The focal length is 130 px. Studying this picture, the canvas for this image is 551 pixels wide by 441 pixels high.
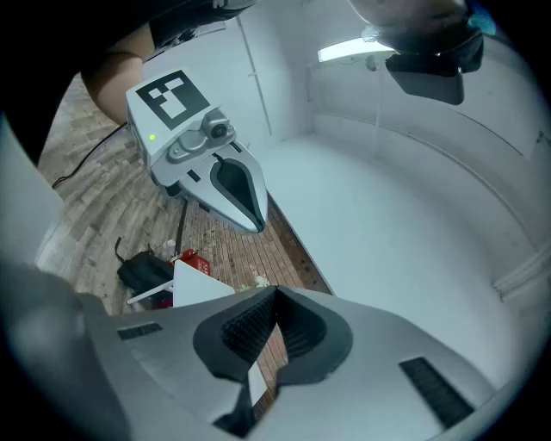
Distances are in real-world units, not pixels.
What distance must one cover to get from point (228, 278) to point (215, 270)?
0.161 meters

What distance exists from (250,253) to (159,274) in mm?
744

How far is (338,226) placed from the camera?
92.3cm

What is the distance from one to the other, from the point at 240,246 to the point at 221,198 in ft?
3.643

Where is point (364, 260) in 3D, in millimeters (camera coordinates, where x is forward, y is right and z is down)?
(725, 569, 253)

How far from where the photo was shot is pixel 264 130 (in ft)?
6.643

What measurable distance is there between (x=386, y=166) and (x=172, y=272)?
2370mm

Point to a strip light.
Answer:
[357,50]

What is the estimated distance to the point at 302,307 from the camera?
0.250 ft

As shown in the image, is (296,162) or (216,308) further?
(296,162)

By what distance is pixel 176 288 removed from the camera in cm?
42.6

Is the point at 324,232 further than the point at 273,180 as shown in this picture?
No

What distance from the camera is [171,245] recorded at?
3.348ft

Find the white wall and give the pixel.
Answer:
(413, 215)

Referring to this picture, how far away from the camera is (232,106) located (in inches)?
61.41

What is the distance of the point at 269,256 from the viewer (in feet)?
3.438

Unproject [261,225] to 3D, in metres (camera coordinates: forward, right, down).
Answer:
(0.148, -0.018, 0.004)

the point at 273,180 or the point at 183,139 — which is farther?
the point at 273,180

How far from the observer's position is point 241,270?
1.010 metres
